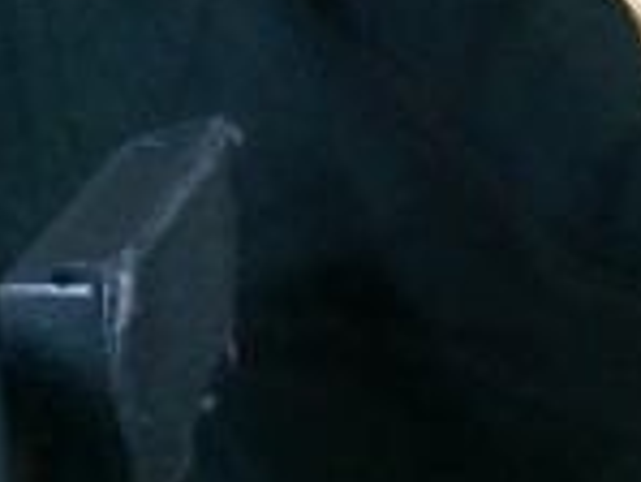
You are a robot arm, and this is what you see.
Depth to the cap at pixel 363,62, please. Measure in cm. About 19 cm.
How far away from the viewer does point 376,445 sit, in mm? Close to 177 mm.
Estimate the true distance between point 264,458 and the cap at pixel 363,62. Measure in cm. They're about 8 cm apart.
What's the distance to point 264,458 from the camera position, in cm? 18 cm from the camera.
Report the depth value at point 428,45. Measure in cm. Its depth is about 19 cm.
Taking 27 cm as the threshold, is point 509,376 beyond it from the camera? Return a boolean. false
